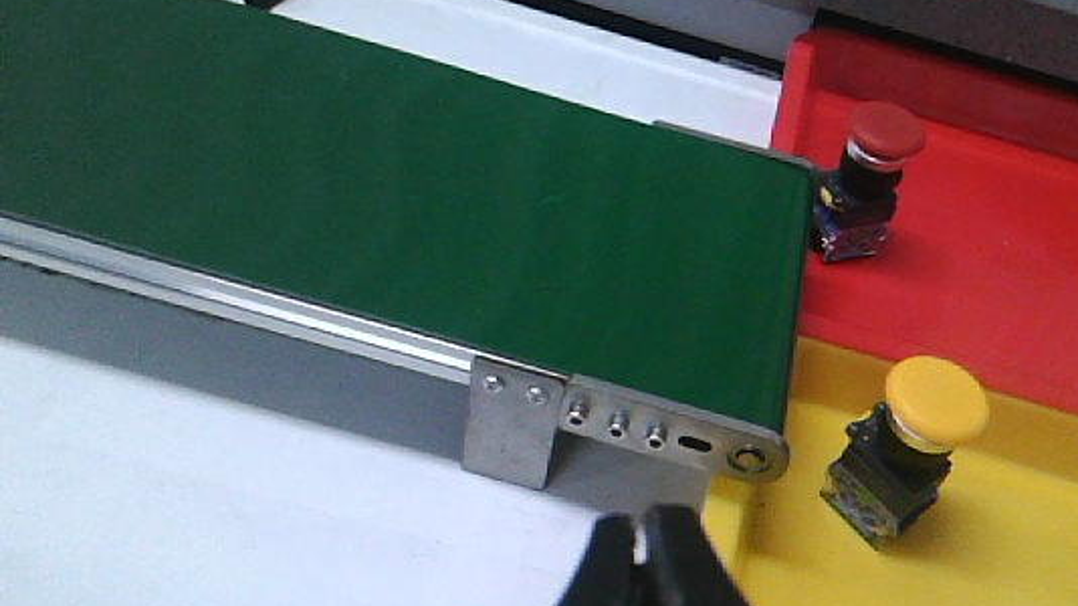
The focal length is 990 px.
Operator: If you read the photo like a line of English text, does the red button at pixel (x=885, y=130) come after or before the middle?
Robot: after
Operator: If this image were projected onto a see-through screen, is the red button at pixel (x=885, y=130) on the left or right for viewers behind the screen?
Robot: left
